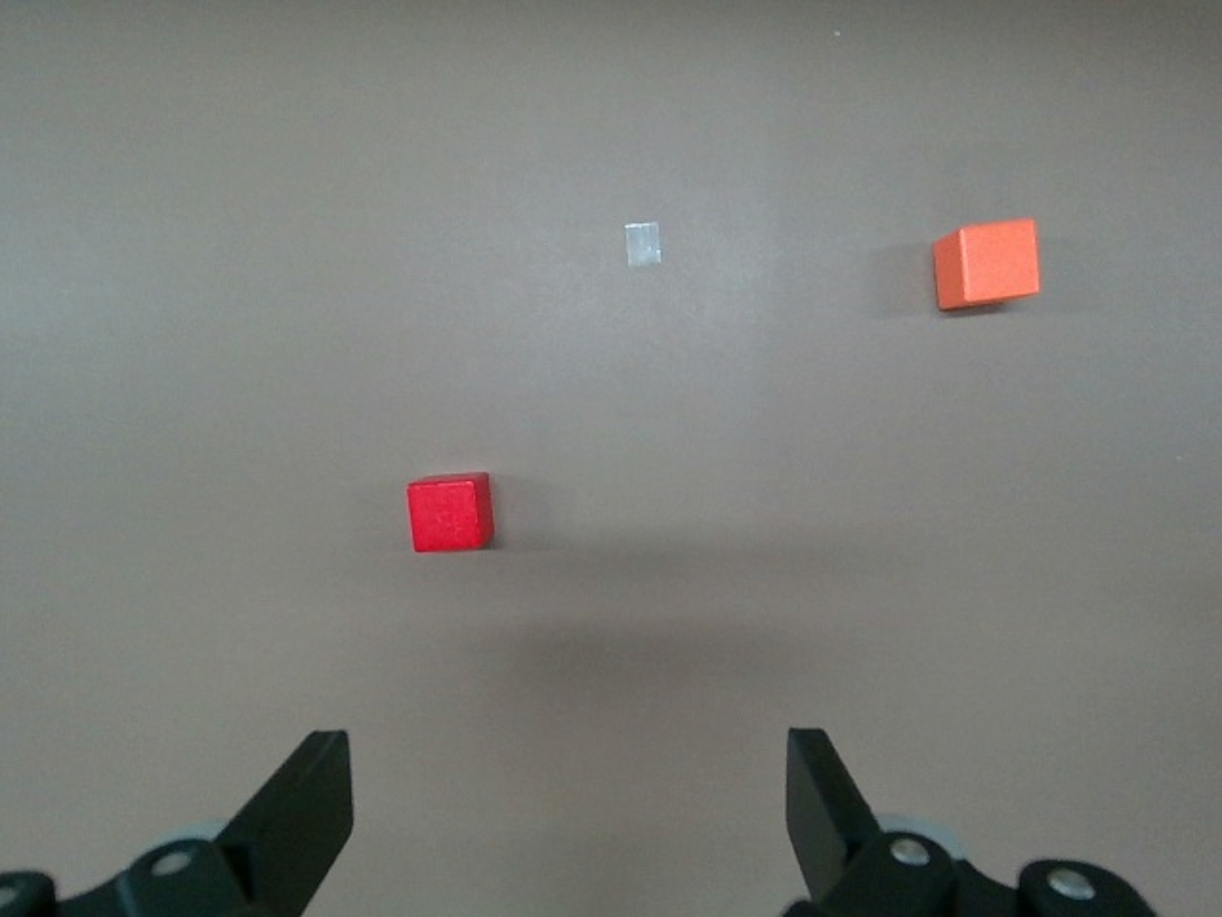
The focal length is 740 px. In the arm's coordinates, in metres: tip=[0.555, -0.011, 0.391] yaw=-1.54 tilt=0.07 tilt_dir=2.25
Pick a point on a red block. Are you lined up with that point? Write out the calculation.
Red block: at (447, 505)
Going straight down, the gripper lands at: (633, 480)
Offset right in the picture ≈ -0.128 m
Offset up in the picture ≈ -0.009 m
Picture right, in the arm's axes = (cos(yaw), sin(yaw)) = (cos(-1.54), sin(-1.54)) = (0.031, -1.000)
Picture up, in the arm's axes = (-sin(yaw), cos(yaw)) = (1.000, 0.031)
Move = offset right × picture right + offset up × picture up = -0.128 × (0.031, -1.000) + (-0.009) × (1.000, 0.031) = (-0.013, 0.128) m
Goal = tip + move = (0.555, -0.011) + (-0.013, 0.128) = (0.542, 0.117) m
Length of the move = √((-0.013)² + 0.128²) = 0.129 m
Lined up (within 0.02 m)? 0.129 ≥ 0.02, so no
